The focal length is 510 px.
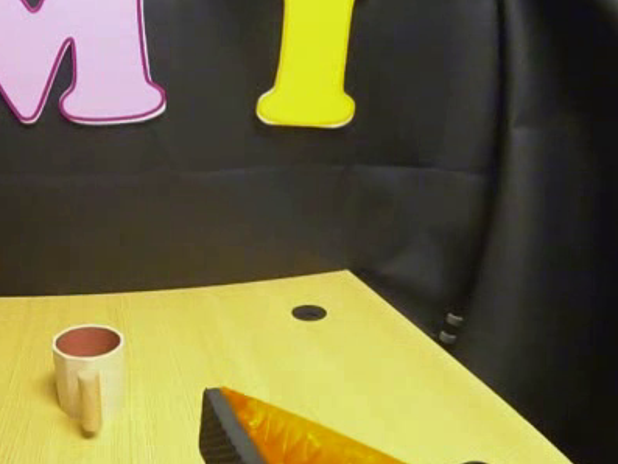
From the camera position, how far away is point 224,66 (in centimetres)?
67.5

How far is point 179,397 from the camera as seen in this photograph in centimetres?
52.7

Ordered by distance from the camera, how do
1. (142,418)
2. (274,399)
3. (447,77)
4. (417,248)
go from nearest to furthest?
(142,418) → (274,399) → (447,77) → (417,248)

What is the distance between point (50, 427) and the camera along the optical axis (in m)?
0.439

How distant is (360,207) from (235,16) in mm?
414

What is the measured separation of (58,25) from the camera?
541mm

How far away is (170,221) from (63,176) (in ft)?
0.607

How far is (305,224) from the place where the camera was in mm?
852

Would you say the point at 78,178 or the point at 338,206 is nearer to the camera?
the point at 78,178

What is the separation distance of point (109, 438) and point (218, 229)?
42.7 cm

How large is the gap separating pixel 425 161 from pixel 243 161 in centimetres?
34.9

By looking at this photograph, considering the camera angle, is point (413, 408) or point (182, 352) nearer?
point (413, 408)

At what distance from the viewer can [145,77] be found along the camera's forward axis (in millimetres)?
629

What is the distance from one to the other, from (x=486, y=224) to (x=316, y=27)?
0.550 meters

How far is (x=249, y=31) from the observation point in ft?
2.195

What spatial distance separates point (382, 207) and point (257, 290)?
27.6 cm

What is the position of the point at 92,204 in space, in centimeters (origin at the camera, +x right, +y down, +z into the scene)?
(-31.5, -4.4, 68.3)

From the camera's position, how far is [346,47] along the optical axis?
0.742m

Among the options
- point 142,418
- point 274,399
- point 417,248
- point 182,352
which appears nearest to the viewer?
point 142,418

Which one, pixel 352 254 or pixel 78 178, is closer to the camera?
pixel 78 178

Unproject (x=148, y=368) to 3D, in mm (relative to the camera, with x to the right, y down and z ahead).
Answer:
(-181, 192, 572)

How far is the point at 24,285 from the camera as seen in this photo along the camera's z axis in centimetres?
70.3

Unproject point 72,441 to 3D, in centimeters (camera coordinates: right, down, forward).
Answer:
(-20.9, 24.8, 42.6)
